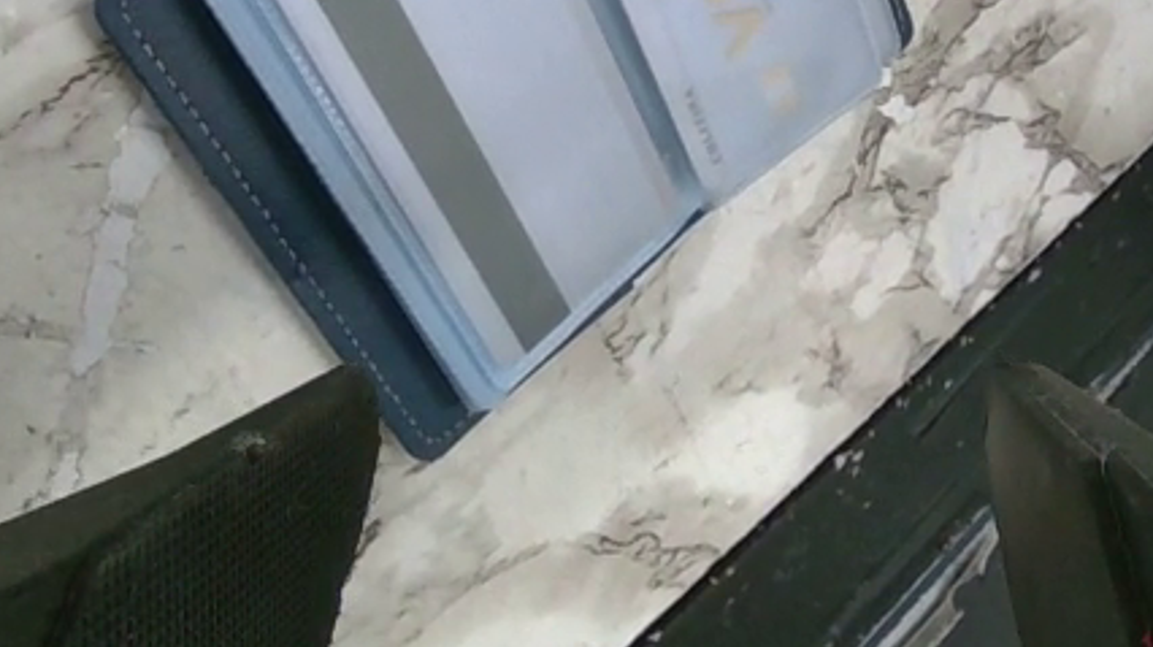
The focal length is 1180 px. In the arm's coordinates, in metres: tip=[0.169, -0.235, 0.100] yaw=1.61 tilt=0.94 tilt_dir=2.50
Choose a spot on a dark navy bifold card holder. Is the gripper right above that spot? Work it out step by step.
Dark navy bifold card holder: pixel (499, 41)
Where the gripper would land: (397, 283)
Error right in the picture ~ 0.023 m
Error up in the picture ~ 0.042 m
Picture right, in the arm's axes = (cos(yaw), sin(yaw)) = (cos(1.61), sin(1.61)) = (-0.039, 0.999)
Picture up, in the arm's axes = (-sin(yaw), cos(yaw)) = (-0.999, -0.039)
Move = error right * picture right + error up * picture up = 0.023 * (-0.039, 0.999) + 0.042 * (-0.999, -0.039) = (-0.043, 0.021) m
New position = tip + move = (0.169, -0.235) + (-0.043, 0.021) = (0.126, -0.214) m
Distance to move = sqrt((-0.043)**2 + 0.021**2) = 0.048 m
Lined up (within 0.02 m)? 0.048 >= 0.02, so no
